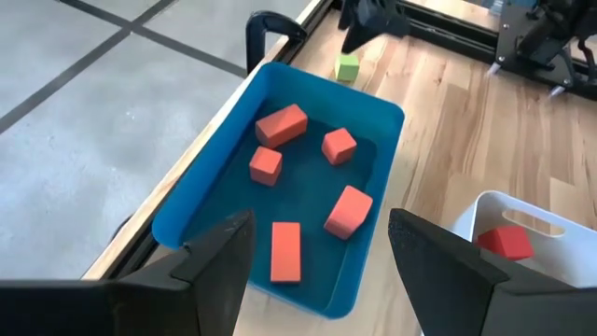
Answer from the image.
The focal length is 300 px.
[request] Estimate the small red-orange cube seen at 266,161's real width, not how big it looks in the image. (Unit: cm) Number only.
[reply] 3.3
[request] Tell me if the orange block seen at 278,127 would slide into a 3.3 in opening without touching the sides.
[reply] yes
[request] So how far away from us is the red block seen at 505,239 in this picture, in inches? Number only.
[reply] 11.3
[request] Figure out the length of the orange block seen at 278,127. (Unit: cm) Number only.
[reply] 6.7
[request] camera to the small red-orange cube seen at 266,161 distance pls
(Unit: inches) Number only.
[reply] 13.5
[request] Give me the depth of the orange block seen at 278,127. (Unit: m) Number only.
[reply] 0.368
